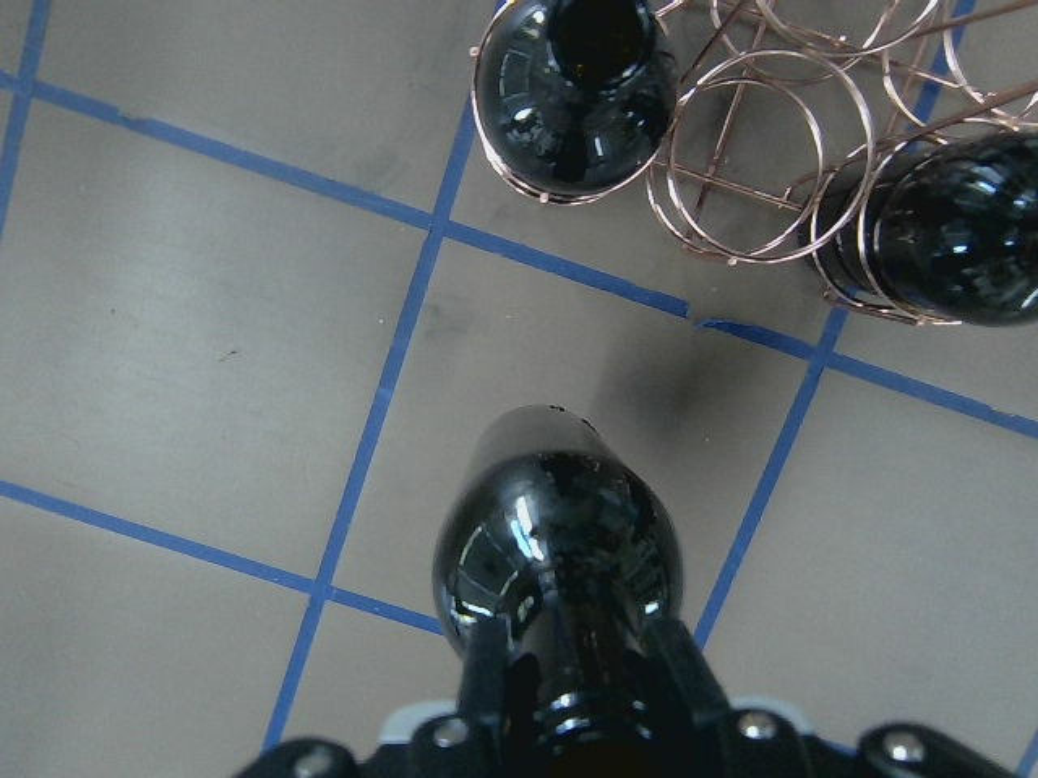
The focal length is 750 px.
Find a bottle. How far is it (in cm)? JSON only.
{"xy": [574, 89], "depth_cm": 17.8}
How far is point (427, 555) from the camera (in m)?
0.471
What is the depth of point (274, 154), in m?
0.426
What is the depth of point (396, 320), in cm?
44.3
